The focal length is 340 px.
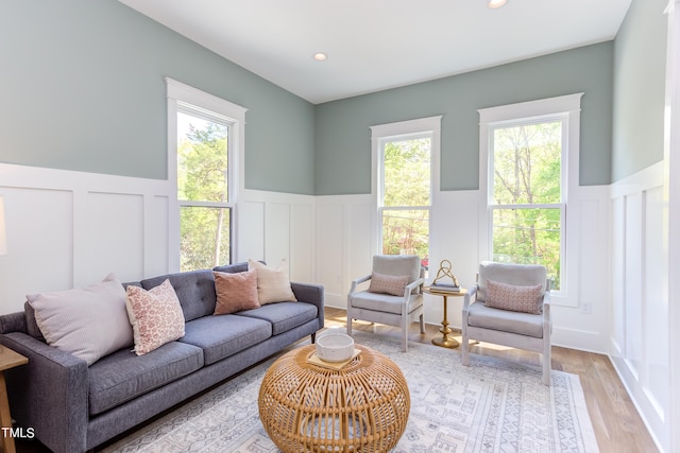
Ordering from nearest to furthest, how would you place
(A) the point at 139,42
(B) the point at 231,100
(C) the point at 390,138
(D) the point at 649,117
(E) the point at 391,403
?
(E) the point at 391,403 → (D) the point at 649,117 → (A) the point at 139,42 → (B) the point at 231,100 → (C) the point at 390,138

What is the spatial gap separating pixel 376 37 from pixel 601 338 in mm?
3695

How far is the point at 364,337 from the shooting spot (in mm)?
3729

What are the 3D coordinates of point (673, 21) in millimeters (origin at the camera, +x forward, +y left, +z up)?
(1797, -1777, 1094)

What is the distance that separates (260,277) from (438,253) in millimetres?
2175

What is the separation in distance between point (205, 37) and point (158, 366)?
297cm

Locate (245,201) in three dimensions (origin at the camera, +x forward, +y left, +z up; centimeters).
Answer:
(393, 110, 30)

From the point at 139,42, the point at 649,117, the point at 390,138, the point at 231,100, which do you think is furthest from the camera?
the point at 390,138

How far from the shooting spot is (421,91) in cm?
430

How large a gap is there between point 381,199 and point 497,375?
2543 mm

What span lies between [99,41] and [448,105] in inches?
139

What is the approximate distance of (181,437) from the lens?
1993 mm

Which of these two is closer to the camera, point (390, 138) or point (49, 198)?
point (49, 198)

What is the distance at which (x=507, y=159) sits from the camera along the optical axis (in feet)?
12.7

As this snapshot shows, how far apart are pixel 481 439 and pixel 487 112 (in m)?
3.30

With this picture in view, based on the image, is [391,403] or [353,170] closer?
[391,403]

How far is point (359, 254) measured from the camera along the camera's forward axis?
15.6 ft

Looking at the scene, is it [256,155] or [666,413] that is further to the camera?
[256,155]

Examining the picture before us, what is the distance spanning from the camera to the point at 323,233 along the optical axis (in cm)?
504

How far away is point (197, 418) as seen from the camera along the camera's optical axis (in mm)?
2188

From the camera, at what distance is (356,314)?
11.9 feet

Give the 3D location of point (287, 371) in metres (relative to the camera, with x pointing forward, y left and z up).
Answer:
(1.91, 0.30, -0.83)

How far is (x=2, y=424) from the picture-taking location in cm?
166
